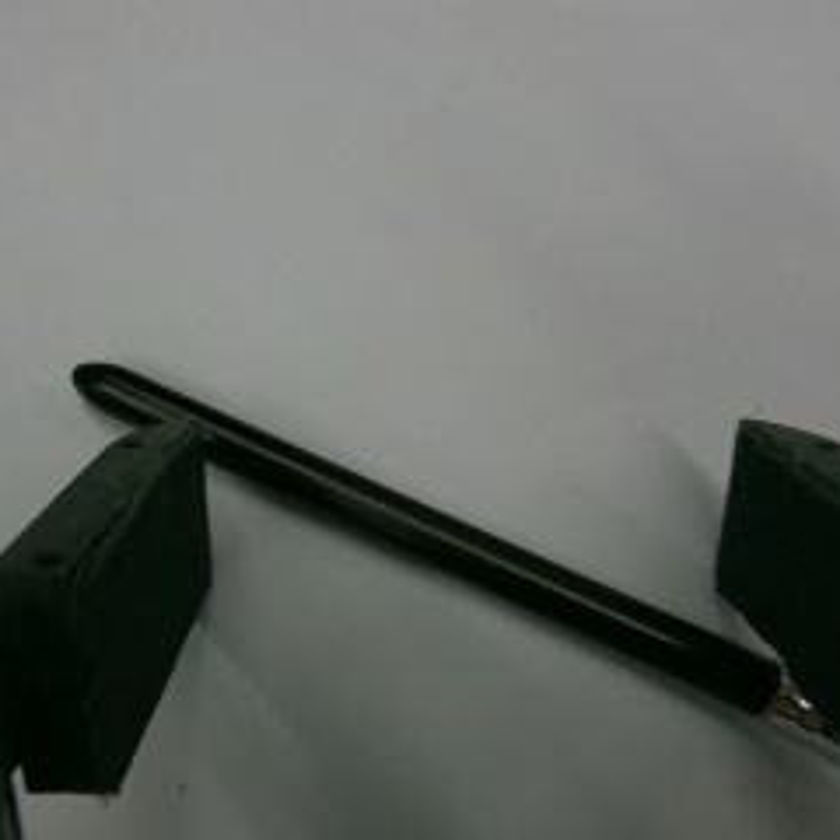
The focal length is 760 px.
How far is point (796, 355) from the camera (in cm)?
11.6
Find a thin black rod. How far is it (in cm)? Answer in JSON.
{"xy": [344, 498], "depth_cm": 10.5}
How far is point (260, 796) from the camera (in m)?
0.09
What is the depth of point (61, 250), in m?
0.12
